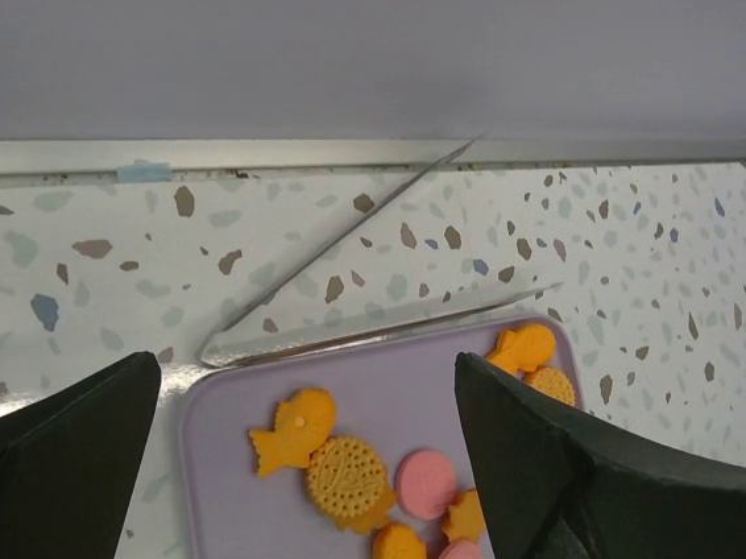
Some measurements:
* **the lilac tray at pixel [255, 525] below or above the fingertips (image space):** below
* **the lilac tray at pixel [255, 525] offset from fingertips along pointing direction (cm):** 1.1
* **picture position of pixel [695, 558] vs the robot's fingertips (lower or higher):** lower
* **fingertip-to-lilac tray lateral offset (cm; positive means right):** -3.8
